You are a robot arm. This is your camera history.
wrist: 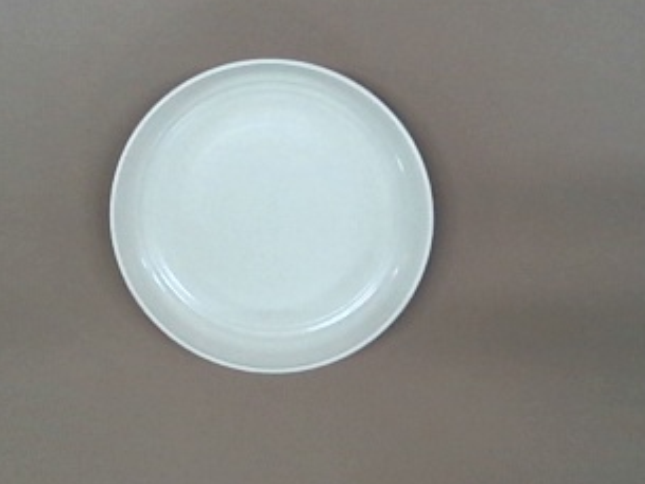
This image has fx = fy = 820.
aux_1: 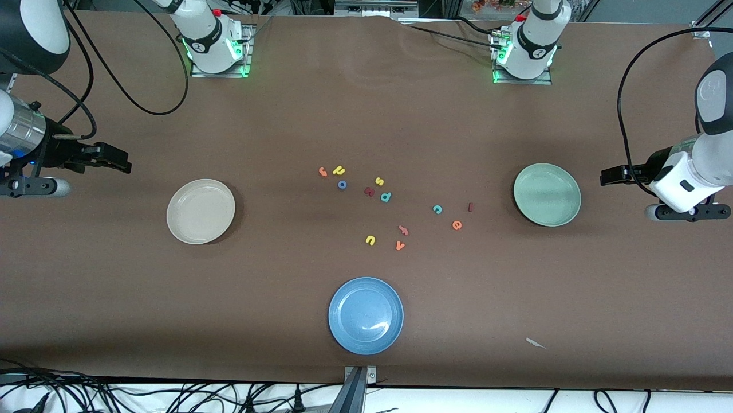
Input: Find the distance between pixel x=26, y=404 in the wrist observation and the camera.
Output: 0.564 m
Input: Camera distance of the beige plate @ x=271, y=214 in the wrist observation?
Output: 0.521 m
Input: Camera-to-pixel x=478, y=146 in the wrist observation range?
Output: 0.511 m
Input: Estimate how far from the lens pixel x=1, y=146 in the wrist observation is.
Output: 0.516 m
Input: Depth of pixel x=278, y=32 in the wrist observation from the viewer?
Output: 0.495 m
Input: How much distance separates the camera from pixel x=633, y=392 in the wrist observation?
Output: 0.552 m
